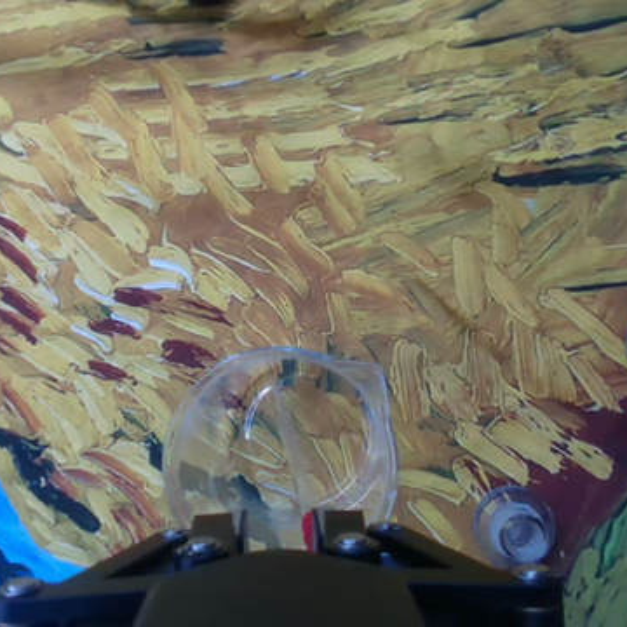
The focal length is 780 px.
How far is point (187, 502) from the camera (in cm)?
39.1
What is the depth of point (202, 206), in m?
0.402
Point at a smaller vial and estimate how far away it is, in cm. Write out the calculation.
Location: (512, 523)
Opposite edges: (474, 527), (554, 527)
Size in the image = 554 − 474 = 80 px
True size ≈ 3.7 cm
Distance = focal length × true size ÷ size in the image = 780 × 3.7 ÷ 80 = 36.1 cm
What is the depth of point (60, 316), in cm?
40.5
